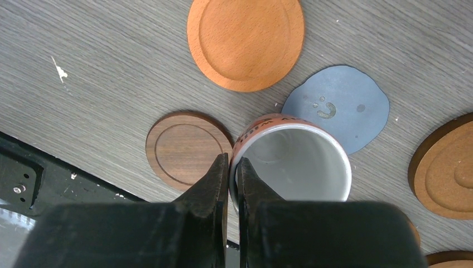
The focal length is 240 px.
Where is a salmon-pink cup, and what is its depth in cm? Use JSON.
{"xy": [298, 157], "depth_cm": 18.2}
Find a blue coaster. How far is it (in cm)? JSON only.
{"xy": [339, 100], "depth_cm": 20.3}
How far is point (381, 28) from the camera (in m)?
0.18
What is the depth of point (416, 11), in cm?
17.1
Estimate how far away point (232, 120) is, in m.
0.22
